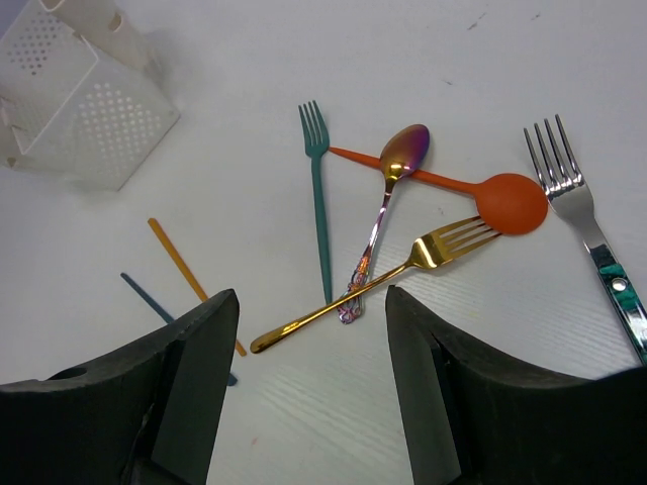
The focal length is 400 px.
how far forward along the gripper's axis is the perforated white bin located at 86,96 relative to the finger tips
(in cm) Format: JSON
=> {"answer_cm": 26.0}
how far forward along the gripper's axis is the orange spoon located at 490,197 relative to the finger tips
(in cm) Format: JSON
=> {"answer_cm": 11.2}
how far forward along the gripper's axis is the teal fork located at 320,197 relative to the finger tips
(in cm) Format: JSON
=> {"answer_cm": 16.1}
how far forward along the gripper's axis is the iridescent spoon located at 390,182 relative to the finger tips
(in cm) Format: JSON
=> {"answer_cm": 14.4}
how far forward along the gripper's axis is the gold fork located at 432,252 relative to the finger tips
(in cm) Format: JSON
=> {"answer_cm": 8.7}
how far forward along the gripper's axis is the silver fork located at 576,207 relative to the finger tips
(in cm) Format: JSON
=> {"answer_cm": 9.5}
